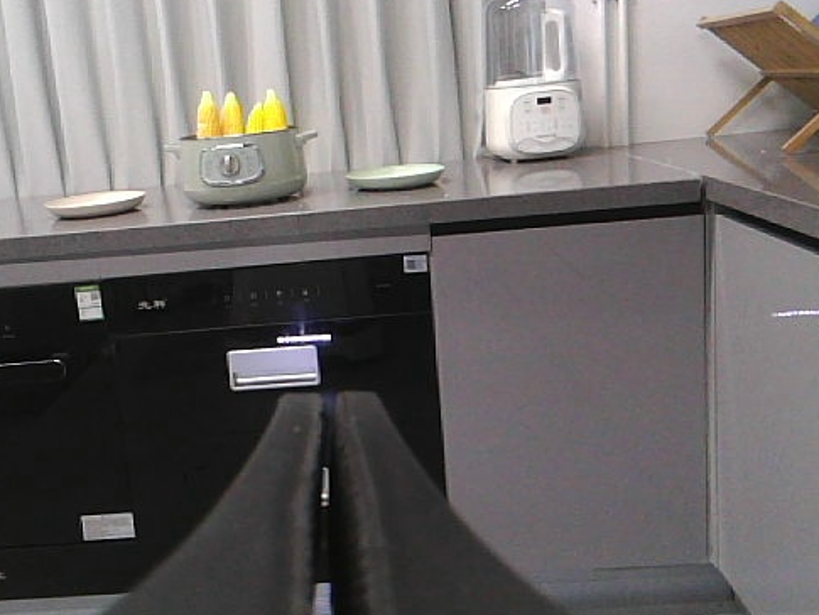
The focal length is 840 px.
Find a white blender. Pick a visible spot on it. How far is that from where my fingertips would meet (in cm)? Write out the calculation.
Where the fingertips would meet: at (330, 454), depth ~ 12.0 cm
White blender: at (532, 76), depth ~ 184.1 cm
Ahead = object depth - fingertip depth = 184.1 - 12.0 = 172.1 cm
Right of the fingertips ~ 44.4 cm
Down from the fingertips ~ -40.1 cm
Distance = sqrt(ahead**2 + right**2 + down**2) = sqrt(172.1**2 + 44.4**2 + (-40.1)**2) = 182.2 cm
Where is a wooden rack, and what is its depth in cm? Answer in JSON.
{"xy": [786, 66], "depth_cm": 173.3}
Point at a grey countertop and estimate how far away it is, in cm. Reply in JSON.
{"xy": [549, 185], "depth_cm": 147.8}
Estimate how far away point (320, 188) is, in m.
1.729
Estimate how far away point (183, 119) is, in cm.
204.5
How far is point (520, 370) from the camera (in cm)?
148.4
